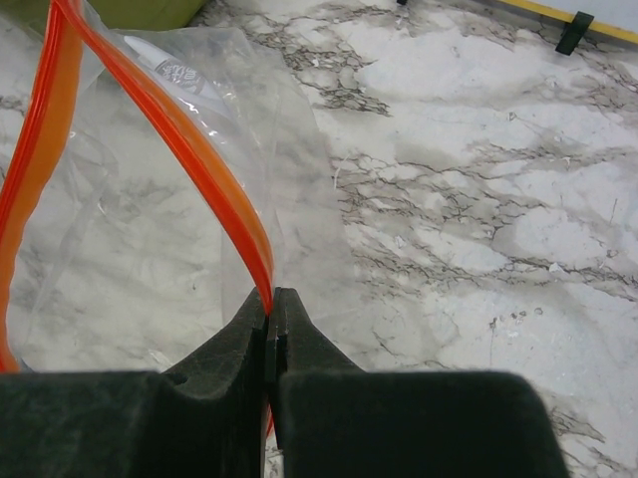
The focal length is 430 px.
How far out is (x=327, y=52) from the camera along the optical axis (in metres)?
0.417

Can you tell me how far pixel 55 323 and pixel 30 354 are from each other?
1.59 inches

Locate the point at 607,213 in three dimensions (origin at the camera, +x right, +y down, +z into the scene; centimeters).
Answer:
(22.9, -2.0, 35.4)

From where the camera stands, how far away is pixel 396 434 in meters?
0.031

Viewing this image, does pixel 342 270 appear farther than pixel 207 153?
Yes

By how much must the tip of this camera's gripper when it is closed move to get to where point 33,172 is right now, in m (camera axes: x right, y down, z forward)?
(-0.074, -0.040, -0.019)

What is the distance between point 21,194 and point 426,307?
0.303 m

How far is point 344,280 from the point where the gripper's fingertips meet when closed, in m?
0.232

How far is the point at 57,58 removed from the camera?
12.1 centimetres

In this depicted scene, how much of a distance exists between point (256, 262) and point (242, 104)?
1.099 ft

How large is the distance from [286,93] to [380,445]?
0.418 metres

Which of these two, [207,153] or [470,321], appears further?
[470,321]

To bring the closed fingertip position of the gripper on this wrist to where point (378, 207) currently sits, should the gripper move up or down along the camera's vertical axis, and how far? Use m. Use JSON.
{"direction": "up", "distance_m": 0.047}

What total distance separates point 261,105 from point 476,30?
20.7 centimetres

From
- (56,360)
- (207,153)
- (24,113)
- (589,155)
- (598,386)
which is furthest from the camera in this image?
(24,113)

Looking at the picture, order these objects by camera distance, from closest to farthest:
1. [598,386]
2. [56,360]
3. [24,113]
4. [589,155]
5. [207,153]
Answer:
1. [207,153]
2. [598,386]
3. [589,155]
4. [56,360]
5. [24,113]

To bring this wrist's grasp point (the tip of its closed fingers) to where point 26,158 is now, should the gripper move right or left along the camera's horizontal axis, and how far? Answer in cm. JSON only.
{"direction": "left", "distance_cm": 7.4}

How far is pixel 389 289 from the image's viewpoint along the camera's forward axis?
1.213 feet

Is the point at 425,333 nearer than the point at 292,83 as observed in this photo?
Yes

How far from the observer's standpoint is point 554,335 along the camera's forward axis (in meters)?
0.344

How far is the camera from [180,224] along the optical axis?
16.13 inches

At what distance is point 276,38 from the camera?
42.9 centimetres

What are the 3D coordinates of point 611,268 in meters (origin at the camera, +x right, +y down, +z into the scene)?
(0.227, 0.023, 0.347)

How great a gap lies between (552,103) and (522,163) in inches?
2.34

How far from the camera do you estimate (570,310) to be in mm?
346

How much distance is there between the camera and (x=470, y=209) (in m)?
0.371

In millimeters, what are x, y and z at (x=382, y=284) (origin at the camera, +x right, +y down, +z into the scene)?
(53, 39, 371)
